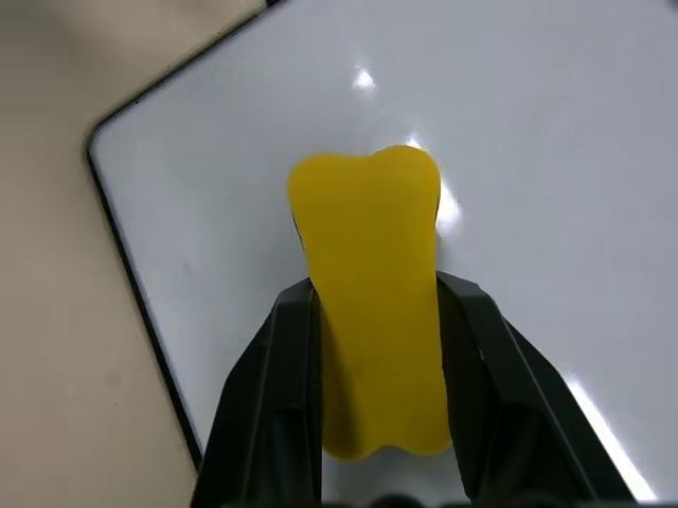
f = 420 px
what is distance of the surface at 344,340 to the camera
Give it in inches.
About 3.5in.
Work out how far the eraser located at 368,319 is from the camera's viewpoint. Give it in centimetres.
Its depth is about 9.0cm.
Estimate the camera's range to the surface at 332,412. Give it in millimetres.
Somewhere near 91mm.
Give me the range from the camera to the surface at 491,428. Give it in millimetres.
Estimated at 65mm.
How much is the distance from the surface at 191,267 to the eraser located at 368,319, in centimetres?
They're about 6.9cm apart.
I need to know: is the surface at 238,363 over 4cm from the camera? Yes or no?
yes
